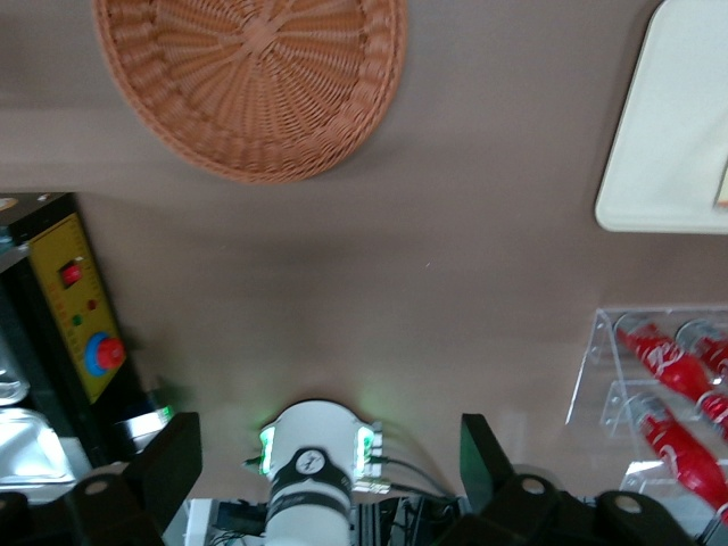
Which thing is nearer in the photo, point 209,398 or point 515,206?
point 515,206

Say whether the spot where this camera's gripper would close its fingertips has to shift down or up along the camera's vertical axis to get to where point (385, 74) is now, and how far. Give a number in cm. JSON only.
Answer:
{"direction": "up", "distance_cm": 26.0}

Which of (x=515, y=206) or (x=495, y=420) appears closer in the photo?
(x=515, y=206)

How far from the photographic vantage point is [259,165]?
1.608 ft

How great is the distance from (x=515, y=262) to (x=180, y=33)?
0.484 metres

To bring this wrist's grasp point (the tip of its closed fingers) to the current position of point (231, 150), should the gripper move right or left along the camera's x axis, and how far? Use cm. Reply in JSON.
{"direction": "left", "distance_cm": 14.0}

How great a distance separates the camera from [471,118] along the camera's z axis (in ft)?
1.674

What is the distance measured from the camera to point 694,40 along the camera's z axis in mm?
474

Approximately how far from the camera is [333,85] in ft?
1.582

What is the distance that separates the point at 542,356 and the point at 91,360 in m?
0.638

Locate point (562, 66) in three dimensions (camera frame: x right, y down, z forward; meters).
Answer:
(0.216, -0.235, 0.485)

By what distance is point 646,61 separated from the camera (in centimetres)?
48.3

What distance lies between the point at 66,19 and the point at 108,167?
154 mm

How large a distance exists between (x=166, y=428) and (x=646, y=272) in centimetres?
65.9

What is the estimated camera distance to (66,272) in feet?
1.724

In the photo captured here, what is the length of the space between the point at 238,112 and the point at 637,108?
1.501 ft

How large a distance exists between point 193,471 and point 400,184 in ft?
1.490

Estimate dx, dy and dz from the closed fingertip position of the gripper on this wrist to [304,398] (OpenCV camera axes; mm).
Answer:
(-91, 144, 560)

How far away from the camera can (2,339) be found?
50.5cm

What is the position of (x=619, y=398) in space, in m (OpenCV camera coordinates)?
(0.391, 0.185, 0.679)

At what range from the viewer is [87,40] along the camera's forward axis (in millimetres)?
467

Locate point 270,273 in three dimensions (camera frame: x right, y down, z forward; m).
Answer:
(-0.133, -0.008, 0.606)

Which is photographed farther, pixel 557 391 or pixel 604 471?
pixel 604 471

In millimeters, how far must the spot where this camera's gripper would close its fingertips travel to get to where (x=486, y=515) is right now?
81

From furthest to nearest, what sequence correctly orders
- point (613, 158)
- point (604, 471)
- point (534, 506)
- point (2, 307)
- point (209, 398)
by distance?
1. point (604, 471)
2. point (209, 398)
3. point (613, 158)
4. point (2, 307)
5. point (534, 506)

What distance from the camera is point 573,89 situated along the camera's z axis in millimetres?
496

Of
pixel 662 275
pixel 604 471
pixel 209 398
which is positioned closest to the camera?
pixel 662 275
